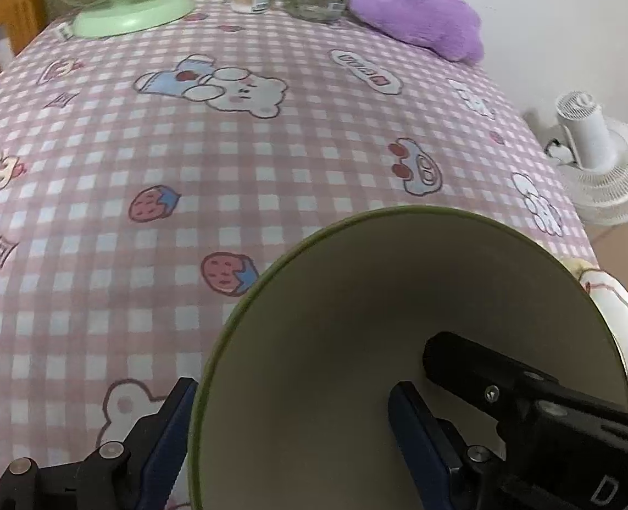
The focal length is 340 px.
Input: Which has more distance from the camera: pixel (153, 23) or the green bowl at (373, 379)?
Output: Pixel (153, 23)
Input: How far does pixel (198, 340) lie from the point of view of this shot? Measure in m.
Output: Approx. 0.15 meters
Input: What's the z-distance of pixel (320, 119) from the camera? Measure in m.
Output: Approx. 0.26 meters
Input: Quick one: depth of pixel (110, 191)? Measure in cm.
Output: Approx. 18 centimeters
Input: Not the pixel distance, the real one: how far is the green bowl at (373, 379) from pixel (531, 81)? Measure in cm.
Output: Approx. 77 centimeters
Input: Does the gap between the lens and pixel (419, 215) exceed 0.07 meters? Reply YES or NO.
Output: YES
